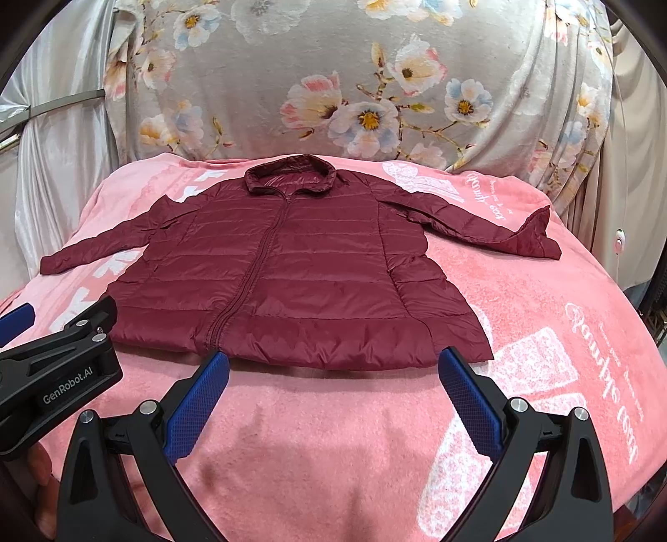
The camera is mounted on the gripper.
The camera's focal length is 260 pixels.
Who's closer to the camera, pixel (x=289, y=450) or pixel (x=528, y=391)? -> pixel (x=289, y=450)
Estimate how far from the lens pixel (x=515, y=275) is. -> 40.2 cm
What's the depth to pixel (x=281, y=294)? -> 32.6 cm
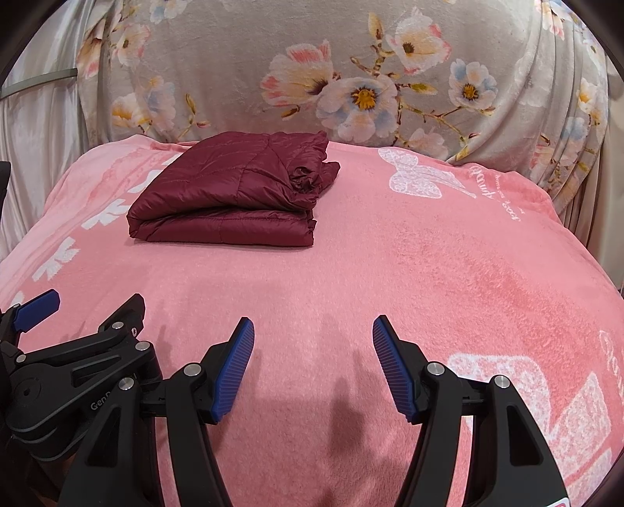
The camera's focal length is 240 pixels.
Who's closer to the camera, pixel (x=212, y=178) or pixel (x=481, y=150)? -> pixel (x=212, y=178)
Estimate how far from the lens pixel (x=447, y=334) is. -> 16.9 cm
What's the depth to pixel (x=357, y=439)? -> 11.1 cm
